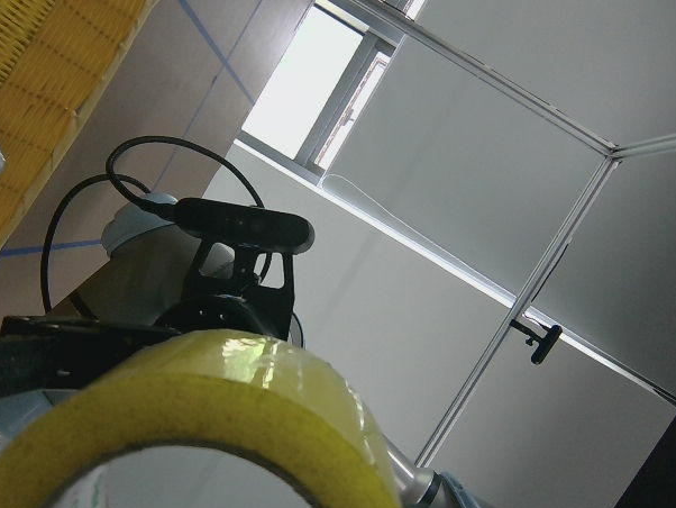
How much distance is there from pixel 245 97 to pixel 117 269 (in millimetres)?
849

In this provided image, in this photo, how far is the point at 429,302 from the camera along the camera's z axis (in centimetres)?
171.8

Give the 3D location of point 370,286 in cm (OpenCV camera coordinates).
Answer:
(10.7, 10.7, 173.6)

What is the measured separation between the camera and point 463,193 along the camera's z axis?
1.703m

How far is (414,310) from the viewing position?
1724 millimetres

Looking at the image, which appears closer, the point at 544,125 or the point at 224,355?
the point at 224,355

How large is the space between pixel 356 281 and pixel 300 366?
1.603 m

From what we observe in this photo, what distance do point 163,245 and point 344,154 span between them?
4.530ft

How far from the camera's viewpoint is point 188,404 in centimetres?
10.9

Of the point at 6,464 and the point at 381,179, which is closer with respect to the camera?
the point at 6,464

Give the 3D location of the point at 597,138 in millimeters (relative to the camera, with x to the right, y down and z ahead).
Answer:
(694, -308, 1396)

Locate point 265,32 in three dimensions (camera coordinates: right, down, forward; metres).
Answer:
(-0.148, -0.453, 1.062)

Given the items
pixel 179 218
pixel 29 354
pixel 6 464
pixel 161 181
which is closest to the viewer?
pixel 6 464

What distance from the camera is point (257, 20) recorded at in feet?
3.246

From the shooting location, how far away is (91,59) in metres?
0.480

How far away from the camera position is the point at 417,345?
1.728 meters

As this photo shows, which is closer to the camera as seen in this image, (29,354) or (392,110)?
(29,354)

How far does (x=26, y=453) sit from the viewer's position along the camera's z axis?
11.2cm

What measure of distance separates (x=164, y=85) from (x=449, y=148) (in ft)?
3.591

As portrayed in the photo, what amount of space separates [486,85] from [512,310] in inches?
28.79

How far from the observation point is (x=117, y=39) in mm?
481

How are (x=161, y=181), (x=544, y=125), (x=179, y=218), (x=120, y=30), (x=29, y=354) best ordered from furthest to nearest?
(x=544, y=125) > (x=161, y=181) > (x=120, y=30) > (x=179, y=218) > (x=29, y=354)
